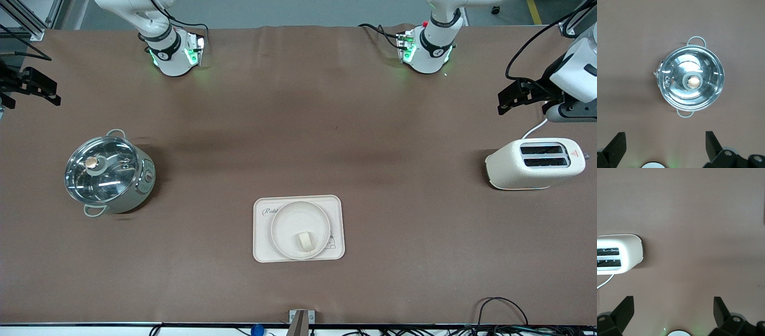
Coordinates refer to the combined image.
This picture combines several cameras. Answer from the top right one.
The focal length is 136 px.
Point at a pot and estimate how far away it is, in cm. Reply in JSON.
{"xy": [690, 83], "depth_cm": 44.3}
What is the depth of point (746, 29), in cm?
59.3
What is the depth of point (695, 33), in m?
0.589
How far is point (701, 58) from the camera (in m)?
0.527
